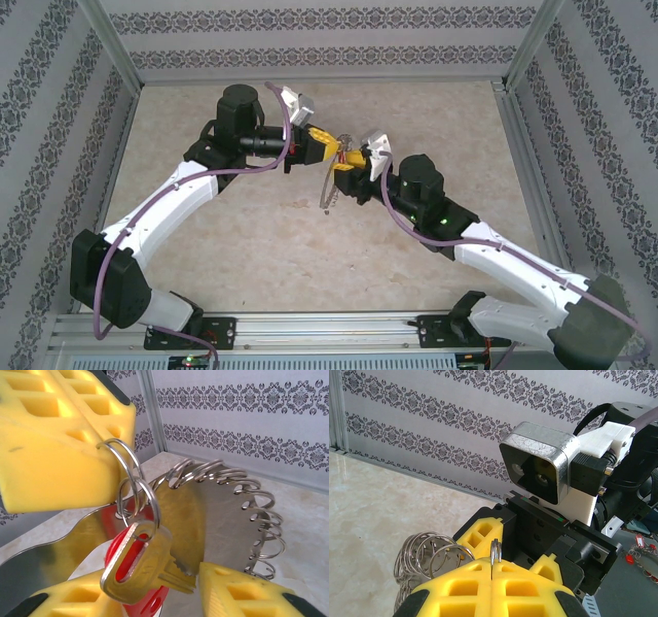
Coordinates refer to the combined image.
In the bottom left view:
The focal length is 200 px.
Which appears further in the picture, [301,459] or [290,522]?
[301,459]

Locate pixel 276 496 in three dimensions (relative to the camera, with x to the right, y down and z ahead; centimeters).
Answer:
(28.2, 0.2, 50.7)

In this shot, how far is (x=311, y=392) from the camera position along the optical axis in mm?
431

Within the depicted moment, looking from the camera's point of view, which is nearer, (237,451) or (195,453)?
(237,451)

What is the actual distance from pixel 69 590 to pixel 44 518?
27.67 inches

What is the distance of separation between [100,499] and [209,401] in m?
0.653

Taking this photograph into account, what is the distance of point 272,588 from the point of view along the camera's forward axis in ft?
0.216

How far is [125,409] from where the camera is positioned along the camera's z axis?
76 mm

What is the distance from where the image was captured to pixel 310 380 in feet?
1.385

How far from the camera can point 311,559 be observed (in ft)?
1.183

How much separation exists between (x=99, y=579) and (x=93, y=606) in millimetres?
15

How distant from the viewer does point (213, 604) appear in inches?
2.70

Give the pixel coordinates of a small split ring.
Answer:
[128, 468]

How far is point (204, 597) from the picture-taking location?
0.082 meters

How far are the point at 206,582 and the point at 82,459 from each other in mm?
63

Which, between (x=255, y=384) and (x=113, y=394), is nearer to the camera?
(x=113, y=394)

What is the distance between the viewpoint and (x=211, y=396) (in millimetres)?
611

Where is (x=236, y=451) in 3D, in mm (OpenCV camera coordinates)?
(230, -143, 648)

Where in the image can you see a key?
(146, 567)

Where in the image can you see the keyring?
(154, 505)
